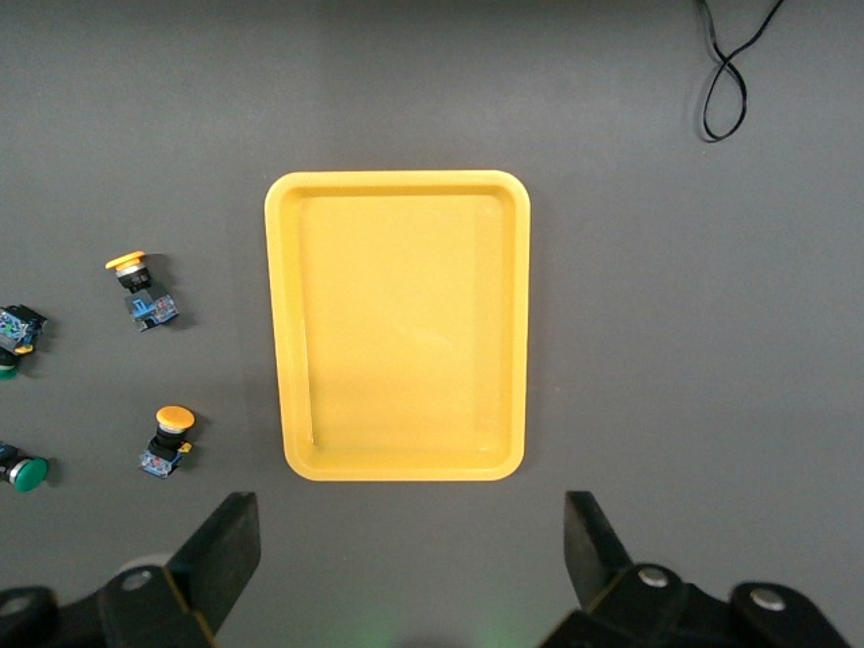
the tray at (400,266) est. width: 26.3 cm
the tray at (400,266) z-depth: 55.9 cm
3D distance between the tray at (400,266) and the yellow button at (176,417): 30.4 cm
